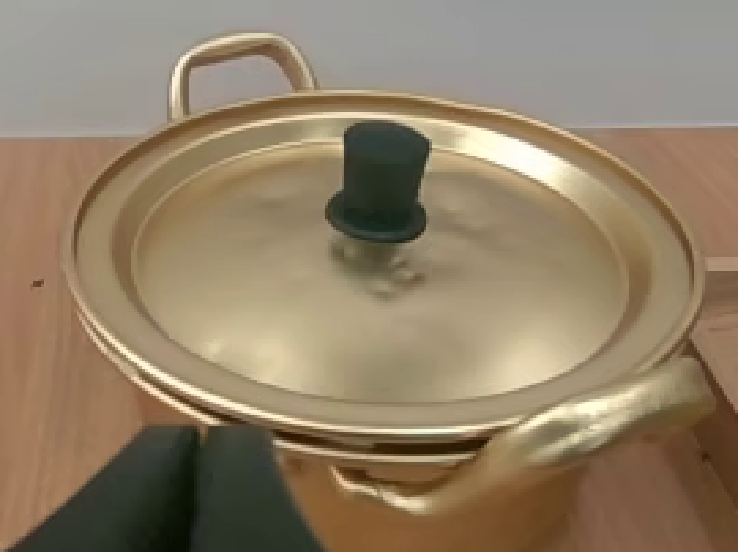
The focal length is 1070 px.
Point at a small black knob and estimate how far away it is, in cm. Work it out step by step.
Pixel: (378, 184)
Opposite edges: (373, 242), (382, 122)
Apparent size = sqrt((382 - 373)^2 + (242 - 122)^2) = 120 px
Actual size ≈ 3.2 cm
Distance = focal length * actual size / apparent size = 1070 * 3.2 / 120 = 28.5 cm
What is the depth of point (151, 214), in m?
0.307
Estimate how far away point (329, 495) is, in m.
0.239
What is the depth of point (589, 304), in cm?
26.9
